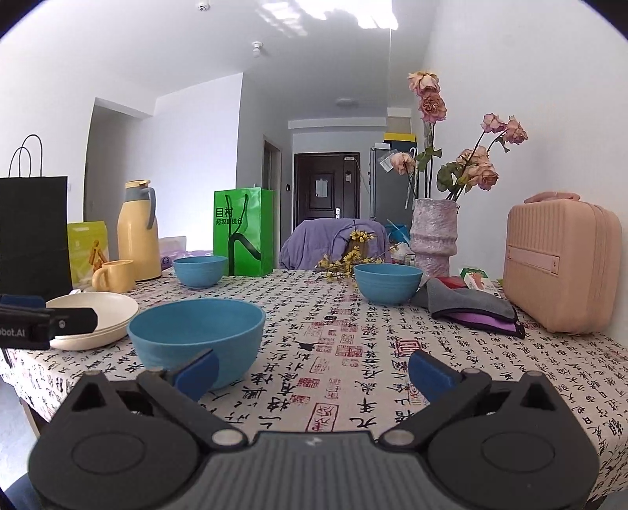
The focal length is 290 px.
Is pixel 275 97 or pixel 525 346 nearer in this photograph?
pixel 525 346

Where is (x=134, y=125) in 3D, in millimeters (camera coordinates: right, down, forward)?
(-2547, -2229, 3081)

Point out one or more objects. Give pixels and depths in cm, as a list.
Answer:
- calligraphy-print cloth (353, 353): 37.5 cm

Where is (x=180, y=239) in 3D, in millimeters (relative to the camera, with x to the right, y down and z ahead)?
(-485, -159, 972)

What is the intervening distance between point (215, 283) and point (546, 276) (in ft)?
2.447

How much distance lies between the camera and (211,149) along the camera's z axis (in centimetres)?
295.0

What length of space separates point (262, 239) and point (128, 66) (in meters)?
3.190

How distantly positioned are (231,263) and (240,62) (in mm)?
2919

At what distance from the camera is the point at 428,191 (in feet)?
2.299

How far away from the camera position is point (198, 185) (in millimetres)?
3062

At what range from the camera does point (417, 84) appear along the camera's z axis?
52.3 centimetres

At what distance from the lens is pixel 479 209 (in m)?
1.238

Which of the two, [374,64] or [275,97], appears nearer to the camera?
[374,64]

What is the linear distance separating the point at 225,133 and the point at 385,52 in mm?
1959

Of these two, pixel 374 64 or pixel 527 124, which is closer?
pixel 527 124

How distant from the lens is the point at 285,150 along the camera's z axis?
4.612 metres

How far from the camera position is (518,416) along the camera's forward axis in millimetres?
54

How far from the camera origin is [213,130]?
9.515 feet
